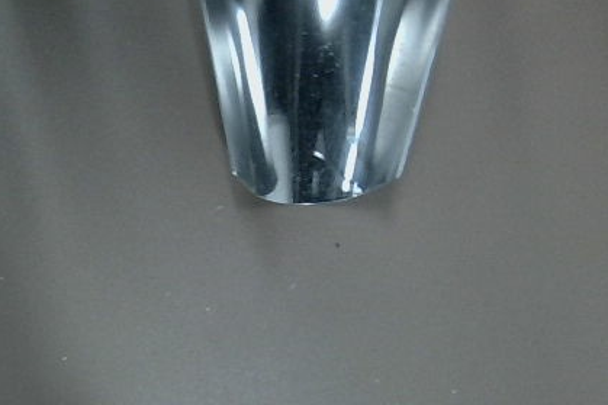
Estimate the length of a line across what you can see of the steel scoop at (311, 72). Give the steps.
Real size ≈ 8.6 cm
Endpoints: (212, 72), (431, 72)
Apparent size = 431 - 212 = 219 px
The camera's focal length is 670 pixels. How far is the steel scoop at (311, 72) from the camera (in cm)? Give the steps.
Distance = focal length × real size / apparent size = 670 × 8.6 / 219 = 26.3 cm
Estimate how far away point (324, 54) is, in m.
0.262
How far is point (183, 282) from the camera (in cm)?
29.7
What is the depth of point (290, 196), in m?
0.284
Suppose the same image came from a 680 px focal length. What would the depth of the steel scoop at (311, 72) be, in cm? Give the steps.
Distance = focal length × real size / apparent size = 680 × 8.6 / 219 = 26.7 cm
